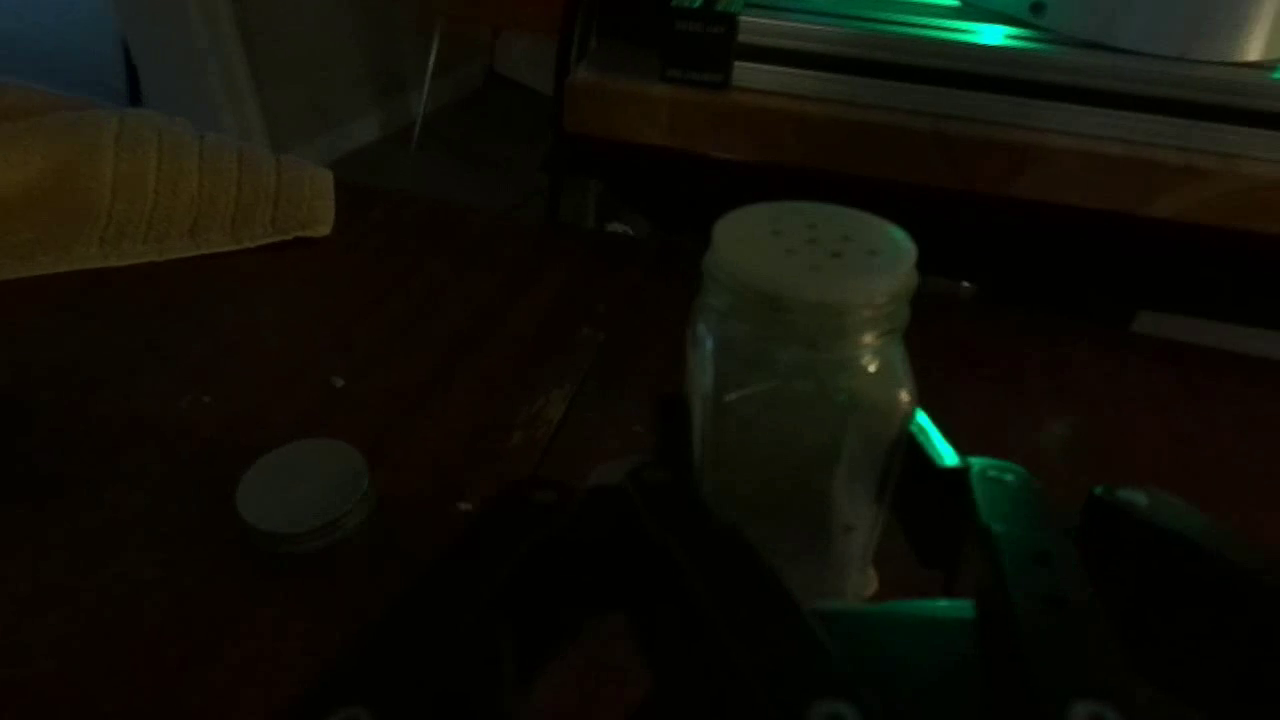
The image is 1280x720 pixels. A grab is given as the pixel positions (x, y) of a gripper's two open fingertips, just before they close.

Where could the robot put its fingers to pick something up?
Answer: [[208, 539], [399, 466]]

